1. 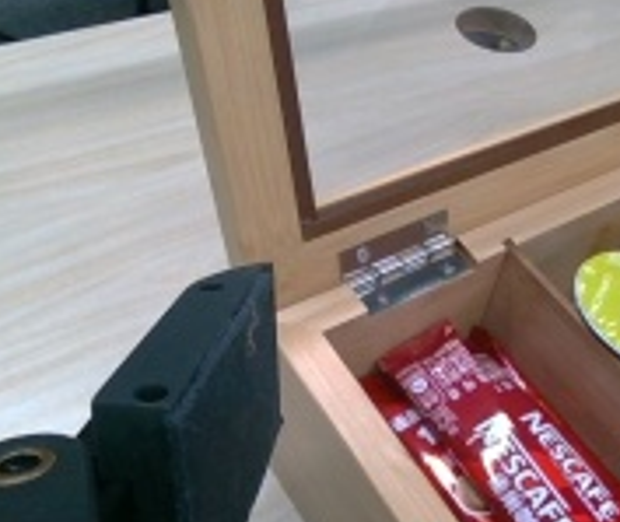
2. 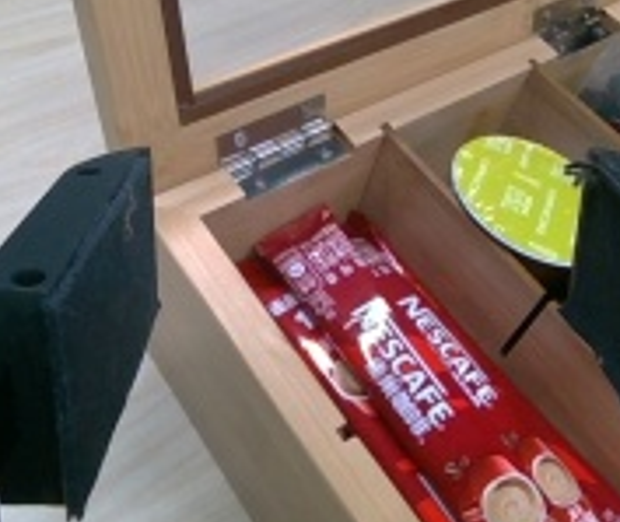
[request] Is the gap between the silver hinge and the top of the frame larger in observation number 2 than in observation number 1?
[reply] no
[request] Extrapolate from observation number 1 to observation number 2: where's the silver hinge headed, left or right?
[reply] left
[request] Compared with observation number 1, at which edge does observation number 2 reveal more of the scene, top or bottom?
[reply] bottom
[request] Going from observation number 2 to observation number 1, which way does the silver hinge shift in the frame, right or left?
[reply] right
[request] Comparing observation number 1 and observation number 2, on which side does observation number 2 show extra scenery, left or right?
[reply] right
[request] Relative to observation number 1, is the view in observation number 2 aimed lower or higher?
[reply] lower
